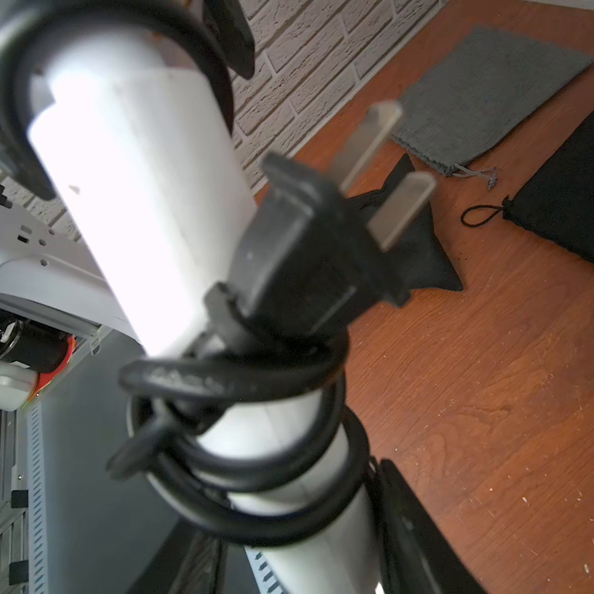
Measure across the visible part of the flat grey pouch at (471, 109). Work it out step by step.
Actual size ≈ 24.4 cm
Opposite edges: (427, 165), (531, 37)
Apparent size = √((531 − 427)² + (165 − 37)²) = 165 px
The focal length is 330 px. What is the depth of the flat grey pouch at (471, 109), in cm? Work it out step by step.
Distance = focal length × actual size ÷ apparent size = 330 × 24.4 ÷ 165 = 48.8 cm
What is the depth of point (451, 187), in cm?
46.6
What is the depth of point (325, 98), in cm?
73.6
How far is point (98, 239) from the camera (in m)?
0.054
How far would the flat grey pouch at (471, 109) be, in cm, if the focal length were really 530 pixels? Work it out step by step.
Distance = focal length × actual size ÷ apparent size = 530 × 24.4 ÷ 165 = 78.4 cm
